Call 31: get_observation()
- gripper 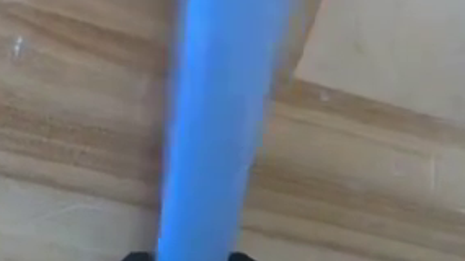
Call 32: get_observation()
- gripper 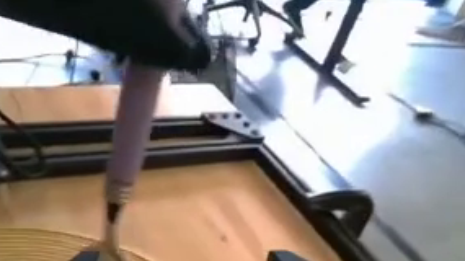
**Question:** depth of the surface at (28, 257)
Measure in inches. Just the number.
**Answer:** 15.7

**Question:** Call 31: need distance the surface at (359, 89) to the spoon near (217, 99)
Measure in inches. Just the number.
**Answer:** 1.2

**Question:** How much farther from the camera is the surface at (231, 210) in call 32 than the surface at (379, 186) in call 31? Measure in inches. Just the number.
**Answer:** 16.9

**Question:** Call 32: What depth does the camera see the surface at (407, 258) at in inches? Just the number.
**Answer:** 77.4

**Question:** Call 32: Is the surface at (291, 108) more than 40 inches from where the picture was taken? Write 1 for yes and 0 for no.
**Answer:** 1

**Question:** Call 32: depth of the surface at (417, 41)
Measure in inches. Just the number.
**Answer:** 163.1

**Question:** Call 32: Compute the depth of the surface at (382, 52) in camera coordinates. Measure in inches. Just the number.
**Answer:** 147.1

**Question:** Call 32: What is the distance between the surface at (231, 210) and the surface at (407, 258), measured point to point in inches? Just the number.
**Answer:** 62.8

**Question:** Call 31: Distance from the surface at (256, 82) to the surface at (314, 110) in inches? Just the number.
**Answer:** 0.7

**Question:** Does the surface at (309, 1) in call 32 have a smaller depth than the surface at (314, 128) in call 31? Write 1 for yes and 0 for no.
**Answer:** 0

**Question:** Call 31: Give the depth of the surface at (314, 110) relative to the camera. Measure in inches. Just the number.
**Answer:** 4.0

